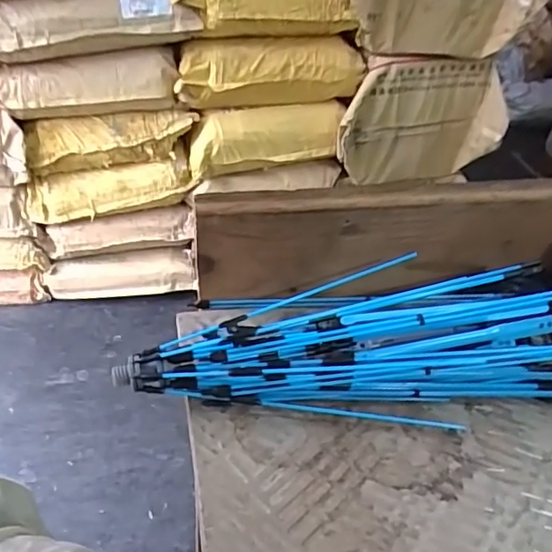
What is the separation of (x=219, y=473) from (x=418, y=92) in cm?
121.3

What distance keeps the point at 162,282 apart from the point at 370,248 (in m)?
1.103

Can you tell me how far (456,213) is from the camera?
42.7 centimetres

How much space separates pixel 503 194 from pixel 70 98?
40.54 inches

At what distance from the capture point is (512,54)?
8.449ft

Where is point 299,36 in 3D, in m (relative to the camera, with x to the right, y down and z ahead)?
(0.045, -0.520, 1.258)

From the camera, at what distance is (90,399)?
1.241 meters

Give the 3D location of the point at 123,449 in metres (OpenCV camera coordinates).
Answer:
(-0.335, 0.381, 1.151)

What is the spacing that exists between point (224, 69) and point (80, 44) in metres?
0.302

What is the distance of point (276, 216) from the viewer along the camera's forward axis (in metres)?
0.398

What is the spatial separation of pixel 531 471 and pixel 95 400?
1.075 meters

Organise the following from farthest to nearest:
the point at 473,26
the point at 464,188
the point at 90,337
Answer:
the point at 90,337
the point at 473,26
the point at 464,188

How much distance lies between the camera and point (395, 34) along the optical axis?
4.058ft

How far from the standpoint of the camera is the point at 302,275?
447 millimetres

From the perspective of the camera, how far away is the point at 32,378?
1.258 m

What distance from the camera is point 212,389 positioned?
356 millimetres

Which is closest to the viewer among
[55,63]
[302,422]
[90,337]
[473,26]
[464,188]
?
[302,422]

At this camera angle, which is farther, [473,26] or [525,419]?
[473,26]

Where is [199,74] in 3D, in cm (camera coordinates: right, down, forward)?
(-17.1, -43.9, 122.8)

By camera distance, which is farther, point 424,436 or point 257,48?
point 257,48

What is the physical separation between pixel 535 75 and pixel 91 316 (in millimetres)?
2243

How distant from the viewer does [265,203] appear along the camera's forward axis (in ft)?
1.301

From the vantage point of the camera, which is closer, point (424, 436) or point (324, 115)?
point (424, 436)
